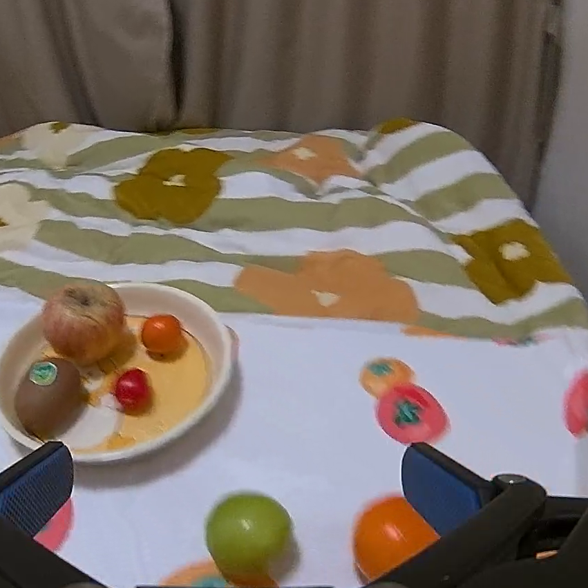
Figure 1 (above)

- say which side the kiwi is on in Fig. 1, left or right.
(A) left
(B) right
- A
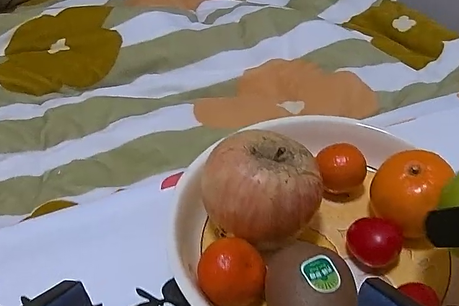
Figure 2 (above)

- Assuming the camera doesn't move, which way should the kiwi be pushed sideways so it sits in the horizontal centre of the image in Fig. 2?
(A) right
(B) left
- B
